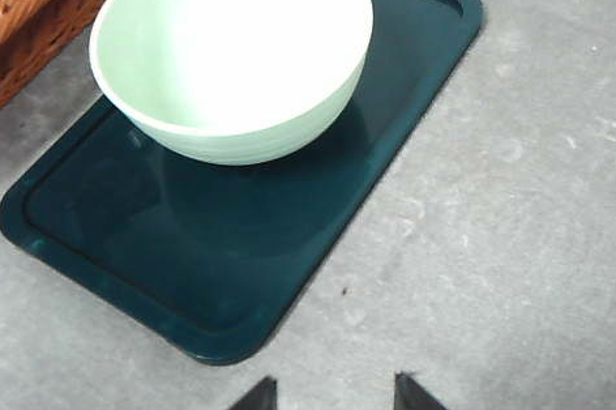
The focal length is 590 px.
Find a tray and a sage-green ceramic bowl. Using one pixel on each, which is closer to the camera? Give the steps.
Tray: pixel (205, 251), depth ≈ 29.0 cm
Sage-green ceramic bowl: pixel (227, 46), depth ≈ 33.1 cm
Compare the depths: 29.0 < 33.1
Closer to the camera: tray
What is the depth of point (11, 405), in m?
0.265
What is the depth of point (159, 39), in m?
0.313
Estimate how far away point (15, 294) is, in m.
0.290
